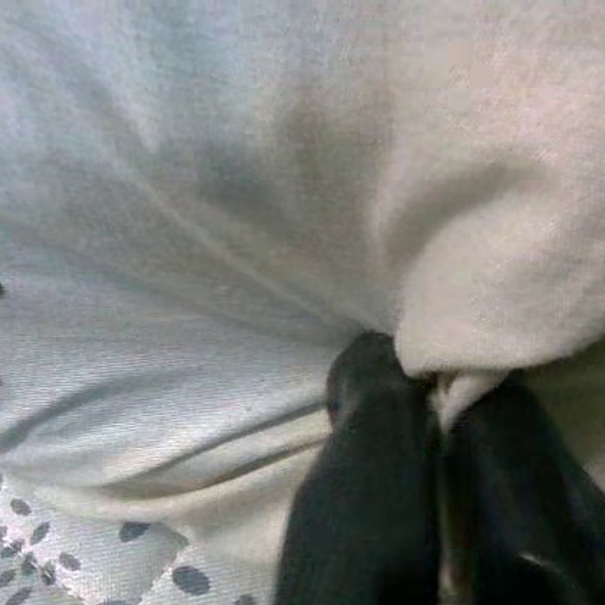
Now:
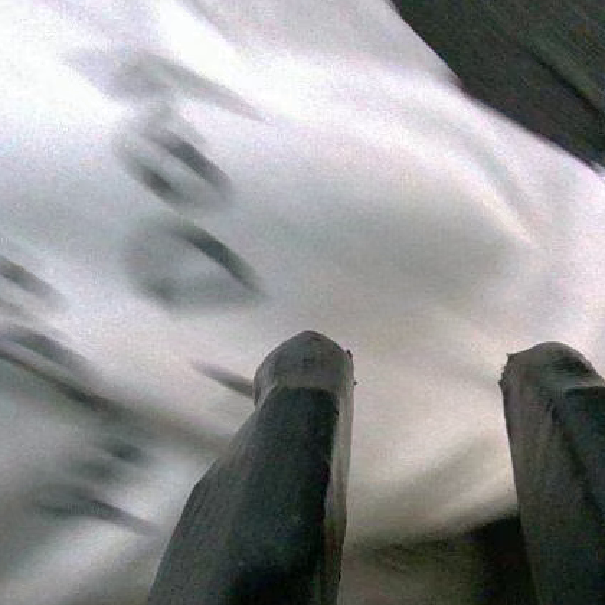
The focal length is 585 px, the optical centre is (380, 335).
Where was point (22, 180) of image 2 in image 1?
out of view
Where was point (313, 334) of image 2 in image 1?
moved
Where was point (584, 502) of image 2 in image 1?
on the gripper
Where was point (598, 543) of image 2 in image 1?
on the gripper
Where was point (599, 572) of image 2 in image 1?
on the gripper
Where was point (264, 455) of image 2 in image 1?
on the gripper
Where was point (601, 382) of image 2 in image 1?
on the gripper
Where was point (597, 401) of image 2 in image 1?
on the gripper
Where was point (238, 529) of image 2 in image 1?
on the gripper
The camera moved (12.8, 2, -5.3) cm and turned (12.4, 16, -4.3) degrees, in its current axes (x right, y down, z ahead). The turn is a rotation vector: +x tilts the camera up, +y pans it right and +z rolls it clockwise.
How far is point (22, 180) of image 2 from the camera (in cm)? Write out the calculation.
Match in image 1: out of view, so can't triangulate
Depth ≈ 10.4 cm
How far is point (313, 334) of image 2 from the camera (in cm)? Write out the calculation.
Match in image 1: it moved, so can't triangulate
Depth ≈ 10.2 cm
